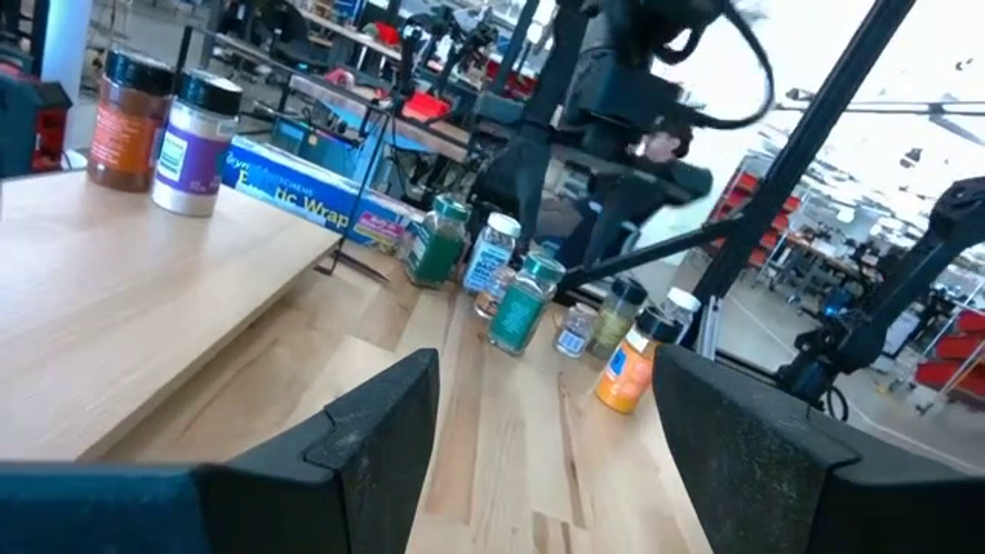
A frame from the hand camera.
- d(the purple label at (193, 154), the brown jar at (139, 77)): 6.4 centimeters
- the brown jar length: 10.7 centimeters
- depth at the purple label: 39.2 centimeters
